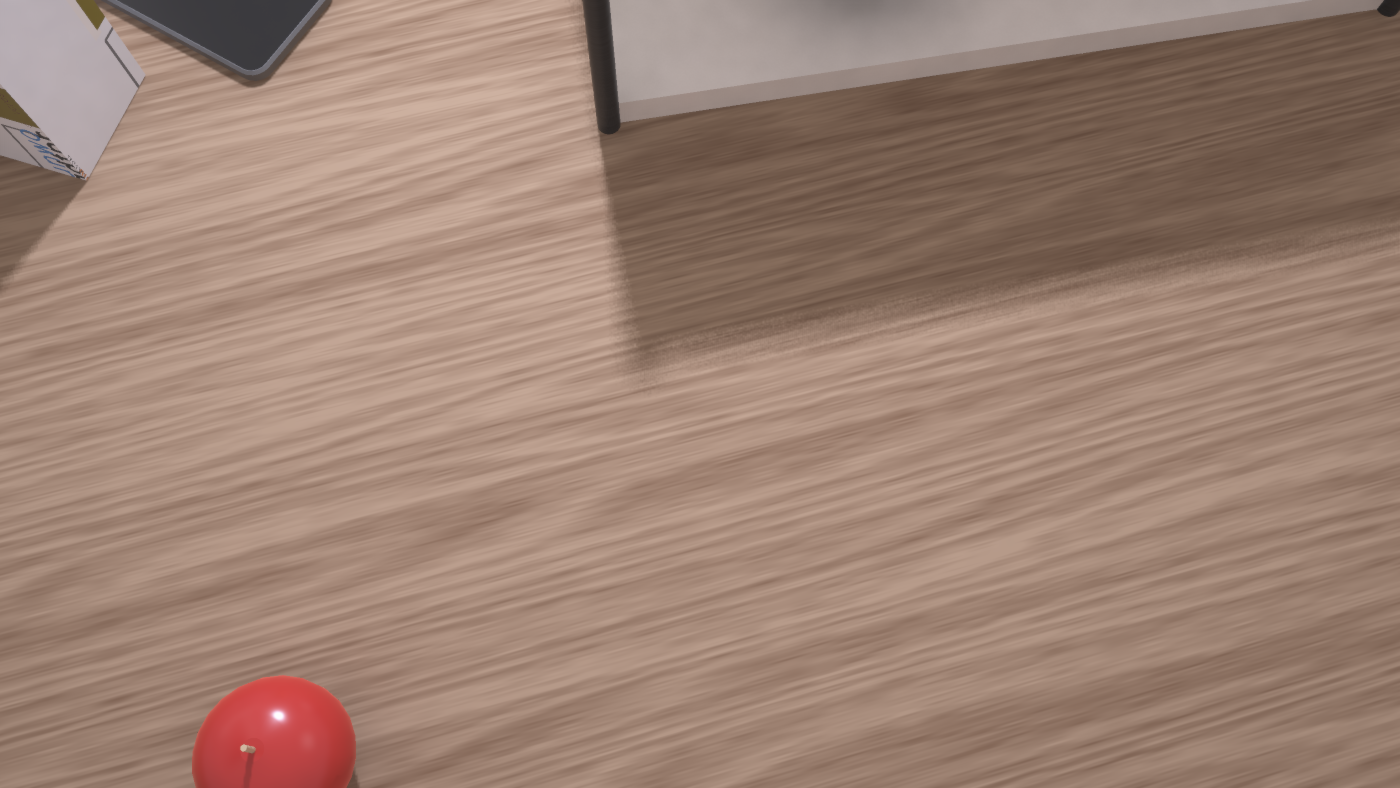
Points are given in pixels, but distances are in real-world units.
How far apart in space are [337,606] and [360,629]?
1.5 cm

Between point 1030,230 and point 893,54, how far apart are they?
116 millimetres

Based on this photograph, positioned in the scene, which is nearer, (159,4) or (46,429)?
(46,429)

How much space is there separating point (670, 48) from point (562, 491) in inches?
9.44

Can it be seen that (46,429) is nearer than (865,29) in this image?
Yes

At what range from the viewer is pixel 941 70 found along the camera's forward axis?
2.155 ft

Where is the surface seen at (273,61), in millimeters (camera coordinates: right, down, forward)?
(-225, -175, 651)

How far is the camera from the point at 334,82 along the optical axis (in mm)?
655

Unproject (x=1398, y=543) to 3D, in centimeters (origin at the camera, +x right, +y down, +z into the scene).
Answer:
(32.5, 6.9, 57.4)

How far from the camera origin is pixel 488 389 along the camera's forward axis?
59.6cm

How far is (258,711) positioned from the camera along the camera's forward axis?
1.600 feet

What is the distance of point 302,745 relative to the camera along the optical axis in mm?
485

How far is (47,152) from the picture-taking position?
0.61m

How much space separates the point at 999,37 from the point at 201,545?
0.47m

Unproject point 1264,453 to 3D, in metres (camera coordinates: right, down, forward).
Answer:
(0.269, 0.028, 0.589)

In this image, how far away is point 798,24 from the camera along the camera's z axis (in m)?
0.65

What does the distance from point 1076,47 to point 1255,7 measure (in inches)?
3.79

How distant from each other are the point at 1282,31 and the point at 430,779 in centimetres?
58.3

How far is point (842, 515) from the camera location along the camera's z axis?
57.6 centimetres

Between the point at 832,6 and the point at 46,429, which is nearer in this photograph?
the point at 46,429

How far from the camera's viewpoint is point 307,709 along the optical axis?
0.49 metres
